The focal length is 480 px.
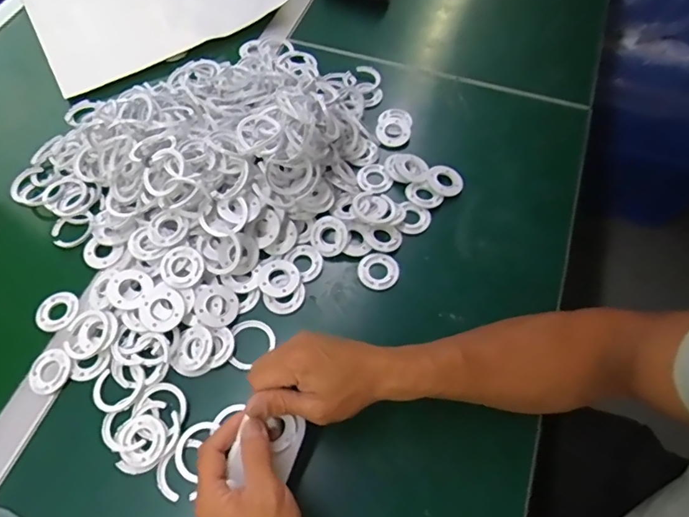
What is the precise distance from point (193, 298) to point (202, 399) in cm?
10.1

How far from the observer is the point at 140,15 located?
0.789 meters

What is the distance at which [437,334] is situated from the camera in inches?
19.49

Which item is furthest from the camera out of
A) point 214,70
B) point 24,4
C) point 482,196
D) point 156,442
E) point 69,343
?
point 24,4

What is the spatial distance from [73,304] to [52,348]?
5.2cm

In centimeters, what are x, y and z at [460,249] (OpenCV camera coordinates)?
(13.4, -1.1, 55.5)

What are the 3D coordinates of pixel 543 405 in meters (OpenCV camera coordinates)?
(0.175, 0.129, 0.422)

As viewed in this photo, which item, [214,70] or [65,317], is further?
[214,70]

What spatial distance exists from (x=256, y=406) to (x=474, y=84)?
529 mm

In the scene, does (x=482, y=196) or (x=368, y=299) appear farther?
(x=482, y=196)

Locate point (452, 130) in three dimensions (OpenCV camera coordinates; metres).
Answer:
(0.145, -0.173, 0.649)

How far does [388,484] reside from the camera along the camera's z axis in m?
0.431

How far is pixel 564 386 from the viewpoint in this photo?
16.19 inches

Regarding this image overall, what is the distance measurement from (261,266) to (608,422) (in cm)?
39.9

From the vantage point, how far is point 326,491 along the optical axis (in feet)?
1.409

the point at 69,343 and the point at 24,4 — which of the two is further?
the point at 24,4

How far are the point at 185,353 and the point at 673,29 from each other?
1482 millimetres

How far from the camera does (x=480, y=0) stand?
0.839 meters

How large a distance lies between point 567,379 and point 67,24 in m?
0.869

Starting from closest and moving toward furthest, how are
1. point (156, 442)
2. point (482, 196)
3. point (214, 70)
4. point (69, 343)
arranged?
point (156, 442), point (69, 343), point (482, 196), point (214, 70)

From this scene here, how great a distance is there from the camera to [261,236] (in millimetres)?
539

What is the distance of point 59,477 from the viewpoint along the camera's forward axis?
1.505 ft

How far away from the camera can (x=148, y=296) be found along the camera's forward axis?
0.488 metres
